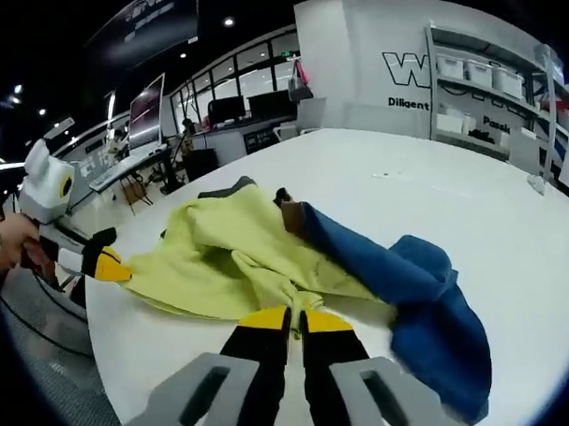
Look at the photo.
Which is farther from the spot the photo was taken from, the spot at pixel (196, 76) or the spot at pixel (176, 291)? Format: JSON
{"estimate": "spot at pixel (196, 76)"}

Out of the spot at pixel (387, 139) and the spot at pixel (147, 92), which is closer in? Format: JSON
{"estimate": "spot at pixel (147, 92)"}

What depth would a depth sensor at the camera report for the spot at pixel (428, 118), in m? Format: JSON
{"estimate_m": 1.72}

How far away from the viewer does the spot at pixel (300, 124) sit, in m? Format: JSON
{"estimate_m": 2.18}

